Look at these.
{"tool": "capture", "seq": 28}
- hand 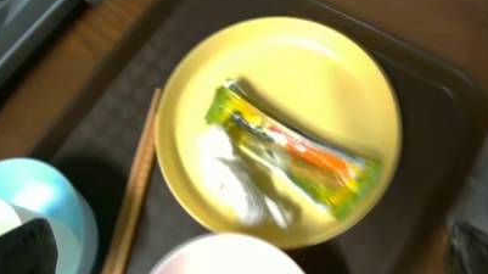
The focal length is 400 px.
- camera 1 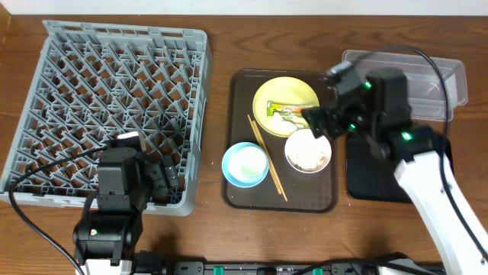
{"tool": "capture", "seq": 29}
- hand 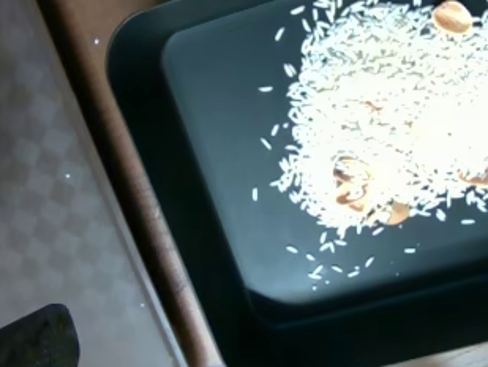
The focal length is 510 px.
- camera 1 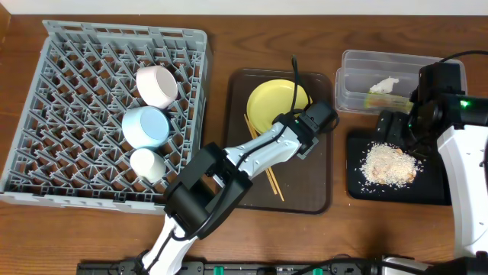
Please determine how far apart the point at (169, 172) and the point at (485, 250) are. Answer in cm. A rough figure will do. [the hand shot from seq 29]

16 centimeters

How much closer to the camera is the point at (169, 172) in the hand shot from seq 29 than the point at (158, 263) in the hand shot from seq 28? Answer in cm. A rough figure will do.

6 centimeters

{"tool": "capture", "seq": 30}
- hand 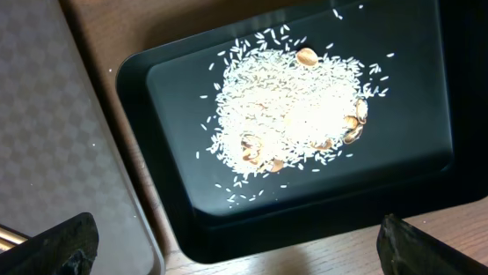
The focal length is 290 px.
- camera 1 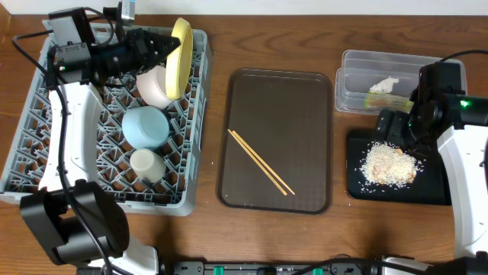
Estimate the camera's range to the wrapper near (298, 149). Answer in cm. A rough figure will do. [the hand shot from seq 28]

30 centimeters

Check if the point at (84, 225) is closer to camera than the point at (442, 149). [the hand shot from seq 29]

No

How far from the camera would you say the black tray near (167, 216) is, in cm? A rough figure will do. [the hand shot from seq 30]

23 centimeters

